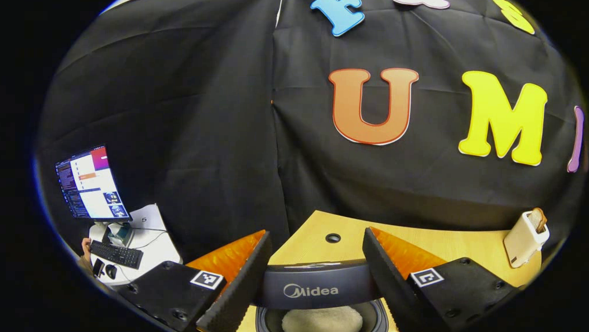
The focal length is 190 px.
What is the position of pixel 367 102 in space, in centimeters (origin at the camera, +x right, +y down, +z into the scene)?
(22.9, -23.1, 52.4)

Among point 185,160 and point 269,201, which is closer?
point 185,160

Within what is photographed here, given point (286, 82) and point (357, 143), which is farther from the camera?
point (286, 82)

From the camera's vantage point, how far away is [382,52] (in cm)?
42.5

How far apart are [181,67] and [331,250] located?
0.91m

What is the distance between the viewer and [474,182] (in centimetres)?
34.4

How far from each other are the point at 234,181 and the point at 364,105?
0.63 meters

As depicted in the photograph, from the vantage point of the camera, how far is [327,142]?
0.64 meters

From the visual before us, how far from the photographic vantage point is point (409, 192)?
0.50 metres

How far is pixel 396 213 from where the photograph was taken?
1.857 feet

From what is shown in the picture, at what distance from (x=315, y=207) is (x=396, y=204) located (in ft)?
1.16

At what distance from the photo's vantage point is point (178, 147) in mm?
648

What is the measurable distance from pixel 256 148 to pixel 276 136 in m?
0.10

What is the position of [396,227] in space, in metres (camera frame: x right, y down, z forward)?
(0.360, 0.259, 0.558)

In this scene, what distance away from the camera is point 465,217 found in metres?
0.40

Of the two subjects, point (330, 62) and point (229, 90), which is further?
point (229, 90)

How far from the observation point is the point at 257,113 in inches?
28.91

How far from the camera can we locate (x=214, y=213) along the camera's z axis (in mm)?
795

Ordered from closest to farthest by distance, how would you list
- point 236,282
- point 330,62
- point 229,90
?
point 236,282 < point 330,62 < point 229,90

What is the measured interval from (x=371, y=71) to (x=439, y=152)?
1.181ft

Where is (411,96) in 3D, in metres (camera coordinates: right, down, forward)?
(0.335, -0.229, 0.422)

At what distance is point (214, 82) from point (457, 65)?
32.69 inches

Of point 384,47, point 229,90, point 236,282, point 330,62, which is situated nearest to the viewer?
point 236,282
